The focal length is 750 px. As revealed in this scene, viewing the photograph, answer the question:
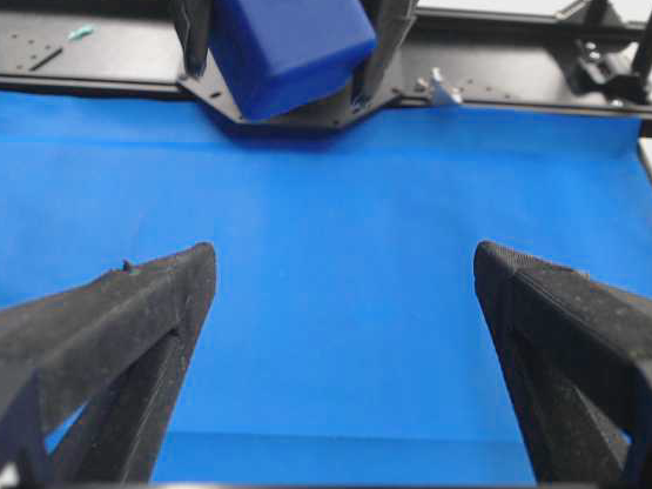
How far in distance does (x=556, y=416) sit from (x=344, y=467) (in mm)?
316

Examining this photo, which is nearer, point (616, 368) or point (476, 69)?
point (616, 368)

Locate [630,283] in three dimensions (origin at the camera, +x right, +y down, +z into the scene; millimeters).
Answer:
(224, 29, 548)

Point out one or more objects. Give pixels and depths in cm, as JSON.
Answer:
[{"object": "block", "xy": [290, 29], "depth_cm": 26.4}, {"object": "black frame rail", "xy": [86, 55], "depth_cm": 70.9}]

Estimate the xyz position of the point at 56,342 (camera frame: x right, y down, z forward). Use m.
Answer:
(-0.036, 0.013, 0.101)

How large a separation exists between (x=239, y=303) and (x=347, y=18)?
277mm

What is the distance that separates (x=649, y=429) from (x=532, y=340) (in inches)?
1.61

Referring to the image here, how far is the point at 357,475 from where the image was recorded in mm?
426

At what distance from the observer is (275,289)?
52.0 cm

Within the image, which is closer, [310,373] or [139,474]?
[139,474]

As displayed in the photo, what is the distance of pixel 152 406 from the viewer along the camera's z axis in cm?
13.4

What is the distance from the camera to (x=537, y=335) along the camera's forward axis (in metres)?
0.125

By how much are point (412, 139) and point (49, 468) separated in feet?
1.871

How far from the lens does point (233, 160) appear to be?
611 millimetres

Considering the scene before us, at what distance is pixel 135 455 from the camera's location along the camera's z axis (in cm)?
12.8

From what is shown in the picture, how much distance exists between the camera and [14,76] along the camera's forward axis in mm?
651

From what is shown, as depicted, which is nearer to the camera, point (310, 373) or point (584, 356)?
point (584, 356)

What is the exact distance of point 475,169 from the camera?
0.629 meters
